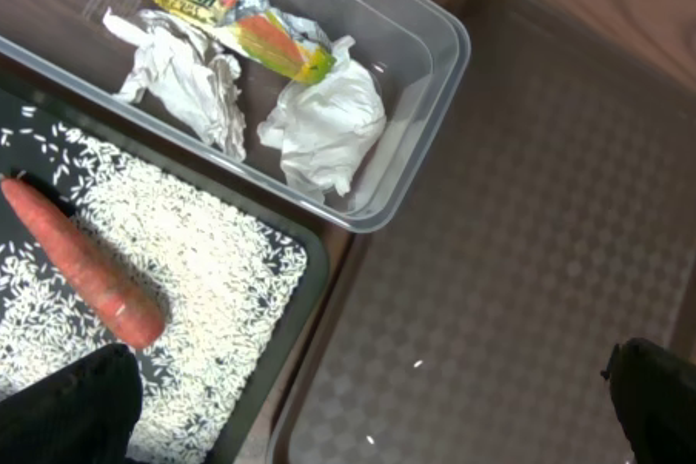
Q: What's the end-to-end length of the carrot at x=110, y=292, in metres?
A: approx. 0.128 metres
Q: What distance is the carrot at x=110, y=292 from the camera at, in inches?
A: approx. 11.5 inches
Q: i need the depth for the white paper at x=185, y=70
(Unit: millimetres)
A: approx. 297 millimetres
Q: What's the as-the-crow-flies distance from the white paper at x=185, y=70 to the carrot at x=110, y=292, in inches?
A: approx. 5.4 inches
